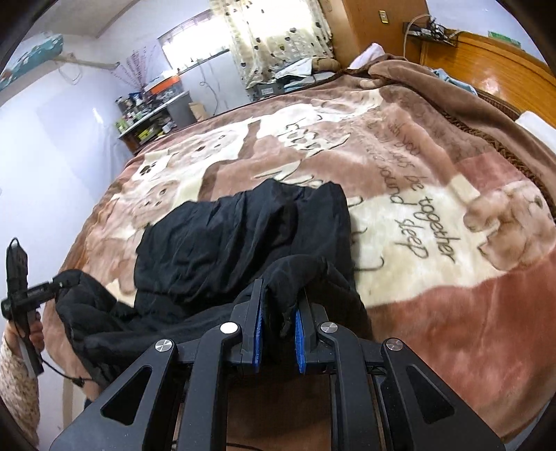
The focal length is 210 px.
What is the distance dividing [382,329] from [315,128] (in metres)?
0.65

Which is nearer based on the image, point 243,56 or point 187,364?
point 187,364

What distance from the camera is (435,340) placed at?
209 mm

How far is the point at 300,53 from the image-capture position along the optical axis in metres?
1.38

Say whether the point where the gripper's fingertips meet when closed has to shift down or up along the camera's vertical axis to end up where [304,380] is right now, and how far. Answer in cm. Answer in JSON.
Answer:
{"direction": "down", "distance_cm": 16.2}

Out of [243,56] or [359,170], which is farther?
[243,56]

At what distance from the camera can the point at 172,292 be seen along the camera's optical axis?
0.995 ft

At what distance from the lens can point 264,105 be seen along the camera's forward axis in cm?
100.7

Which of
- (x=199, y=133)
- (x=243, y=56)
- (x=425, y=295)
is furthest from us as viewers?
(x=243, y=56)

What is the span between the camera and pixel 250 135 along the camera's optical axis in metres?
0.79

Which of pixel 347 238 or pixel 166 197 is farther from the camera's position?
pixel 166 197

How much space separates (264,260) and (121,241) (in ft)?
1.98

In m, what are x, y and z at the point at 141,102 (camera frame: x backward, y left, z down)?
(-1.589, 1.412, -1.380)

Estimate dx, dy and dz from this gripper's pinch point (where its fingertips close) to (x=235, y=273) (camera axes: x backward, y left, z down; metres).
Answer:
(-0.181, 0.063, 0.022)

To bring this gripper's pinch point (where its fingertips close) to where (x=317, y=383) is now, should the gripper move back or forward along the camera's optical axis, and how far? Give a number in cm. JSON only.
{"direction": "forward", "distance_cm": 10.5}

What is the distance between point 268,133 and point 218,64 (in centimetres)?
149.3

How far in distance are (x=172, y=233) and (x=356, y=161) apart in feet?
1.43

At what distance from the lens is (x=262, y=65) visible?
1.42 metres

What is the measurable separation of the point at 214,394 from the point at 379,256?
1.102 ft

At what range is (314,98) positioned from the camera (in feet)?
2.86

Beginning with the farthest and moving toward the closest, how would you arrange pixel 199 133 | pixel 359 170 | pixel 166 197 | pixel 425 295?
1. pixel 199 133
2. pixel 166 197
3. pixel 359 170
4. pixel 425 295

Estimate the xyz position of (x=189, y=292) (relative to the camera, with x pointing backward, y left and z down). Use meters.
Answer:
(-0.302, 0.133, 0.090)

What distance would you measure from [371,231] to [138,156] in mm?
1363

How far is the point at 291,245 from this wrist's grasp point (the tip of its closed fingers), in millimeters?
193

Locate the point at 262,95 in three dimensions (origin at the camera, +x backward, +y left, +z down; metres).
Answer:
(-1.498, 0.120, -1.140)

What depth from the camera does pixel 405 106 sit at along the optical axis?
0.47 m

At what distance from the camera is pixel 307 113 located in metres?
0.78
